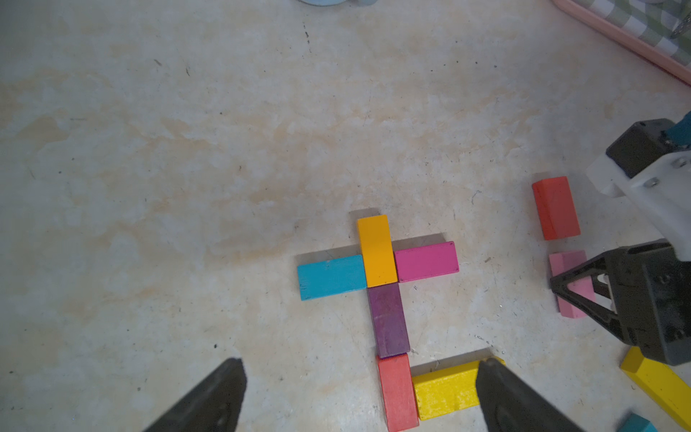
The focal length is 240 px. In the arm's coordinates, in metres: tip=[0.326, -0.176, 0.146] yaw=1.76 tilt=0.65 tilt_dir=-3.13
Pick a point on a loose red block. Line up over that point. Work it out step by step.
Loose red block: pixel (556, 208)
Where the gripper would land: (333, 308)
Offset right in the picture ≈ 0.223 m
Offset up in the picture ≈ 0.091 m
Picture right, in the arm's axes = (cos(yaw), sin(yaw)) = (cos(1.76), sin(1.76)) = (-0.188, 0.982)
Picture up, in the arm's axes = (-sin(yaw), cos(yaw)) = (-0.982, -0.188)
Move = offset right × picture right + offset up × picture up = 0.223 × (-0.188, 0.982) + 0.091 × (-0.982, -0.188) = (-0.131, 0.202) m
New position = tip + move = (0.326, -0.176) + (-0.131, 0.202) = (0.195, 0.026) m
Distance to move = √((-0.131)² + 0.202²) = 0.241 m
Lined up before moving (within 0.02 m)? 0.241 ≥ 0.02, so no
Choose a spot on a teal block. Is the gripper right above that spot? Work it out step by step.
Teal block: pixel (330, 277)
Where the gripper would land: (333, 308)
Offset right in the picture ≈ -0.004 m
Offset up in the picture ≈ 0.027 m
Picture right, in the arm's axes = (cos(yaw), sin(yaw)) = (cos(1.76), sin(1.76)) = (-0.188, 0.982)
Picture up, in the arm's axes = (-sin(yaw), cos(yaw)) = (-0.982, -0.188)
Move = offset right × picture right + offset up × picture up = -0.004 × (-0.188, 0.982) + 0.027 × (-0.982, -0.188) = (-0.026, -0.009) m
New position = tip + move = (0.326, -0.176) + (-0.026, -0.009) = (0.300, -0.185) m
Distance to move = √((-0.026)² + (-0.009)²) = 0.028 m
Lined up (within 0.02 m)? 0.028 ≥ 0.02, so no
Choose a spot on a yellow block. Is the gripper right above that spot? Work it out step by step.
Yellow block: pixel (442, 391)
Where the gripper would land: (333, 308)
Offset right in the picture ≈ 0.095 m
Offset up in the picture ≈ -0.066 m
Picture right, in the arm's axes = (cos(yaw), sin(yaw)) = (cos(1.76), sin(1.76)) = (-0.188, 0.982)
Picture up, in the arm's axes = (-sin(yaw), cos(yaw)) = (-0.982, -0.188)
Move = offset right × picture right + offset up × picture up = 0.095 × (-0.188, 0.982) + (-0.066) × (-0.982, -0.188) = (0.047, 0.106) m
New position = tip + move = (0.326, -0.176) + (0.047, 0.106) = (0.373, -0.070) m
Distance to move = √(0.047² + 0.106²) = 0.116 m
Lined up (within 0.02 m)? 0.116 ≥ 0.02, so no
